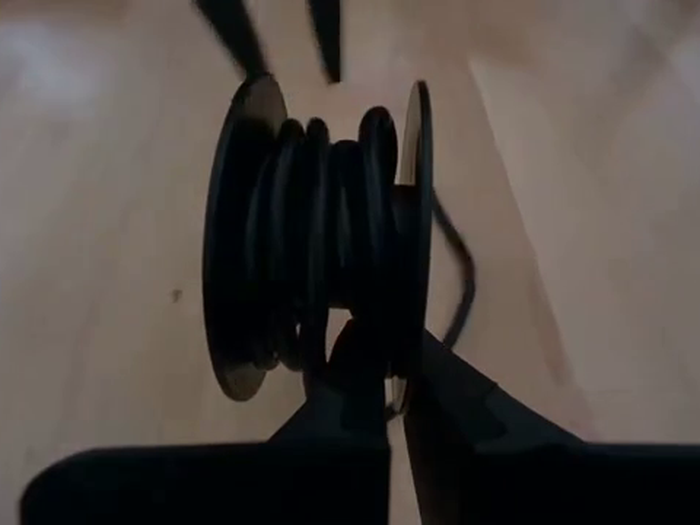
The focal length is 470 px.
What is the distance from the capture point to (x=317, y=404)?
0.069 meters

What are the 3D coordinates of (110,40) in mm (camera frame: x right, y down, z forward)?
(-149, -138, 293)

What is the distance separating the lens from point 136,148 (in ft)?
0.766

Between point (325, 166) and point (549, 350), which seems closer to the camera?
point (325, 166)

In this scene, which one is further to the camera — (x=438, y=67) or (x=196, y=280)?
(x=438, y=67)

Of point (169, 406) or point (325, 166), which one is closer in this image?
point (325, 166)

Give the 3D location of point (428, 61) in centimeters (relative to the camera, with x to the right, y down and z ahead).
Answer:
(4.8, -12.2, 28.7)

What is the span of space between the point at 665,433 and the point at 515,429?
0.423 feet

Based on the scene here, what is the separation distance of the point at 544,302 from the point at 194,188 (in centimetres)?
15.9

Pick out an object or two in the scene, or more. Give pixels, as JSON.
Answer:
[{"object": "cord", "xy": [324, 242]}]

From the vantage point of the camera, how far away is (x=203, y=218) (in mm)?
206

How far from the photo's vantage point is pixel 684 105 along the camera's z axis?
10.47 inches

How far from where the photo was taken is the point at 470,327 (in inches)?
6.92

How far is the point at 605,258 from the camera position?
0.647ft

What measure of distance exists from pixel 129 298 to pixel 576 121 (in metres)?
0.238

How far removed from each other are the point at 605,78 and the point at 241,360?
0.945 feet

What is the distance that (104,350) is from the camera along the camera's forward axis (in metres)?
0.167

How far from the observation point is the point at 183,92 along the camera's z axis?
0.262 metres
